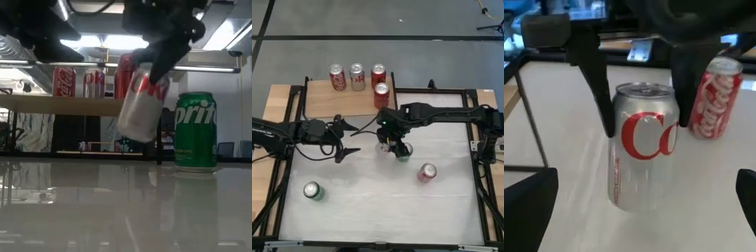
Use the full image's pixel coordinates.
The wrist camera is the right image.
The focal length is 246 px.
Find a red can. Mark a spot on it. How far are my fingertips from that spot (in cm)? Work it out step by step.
Where the fingertips would meet: pixel (639, 181), depth ≈ 11.0 cm
Red can: pixel (717, 98), depth ≈ 35.6 cm
Ahead = object depth − fingertip depth = 35.6 − 11.0 = 24.6 cm
Right of the fingertips ≈ 13.6 cm
Down from the fingertips ≈ -7.7 cm
Straight-line distance = √(ahead² + right² + down²) = √(24.6² + 13.6² + (-7.7)²) = 29.1 cm
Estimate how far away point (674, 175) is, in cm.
35.9
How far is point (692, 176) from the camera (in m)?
0.36
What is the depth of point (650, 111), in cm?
18.7
